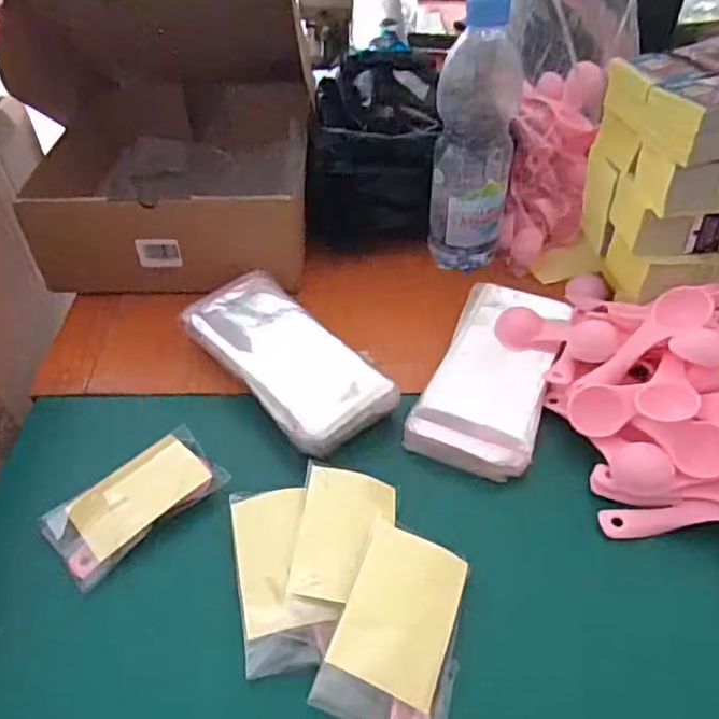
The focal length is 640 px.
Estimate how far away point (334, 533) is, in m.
0.405
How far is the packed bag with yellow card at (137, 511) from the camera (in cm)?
45.1
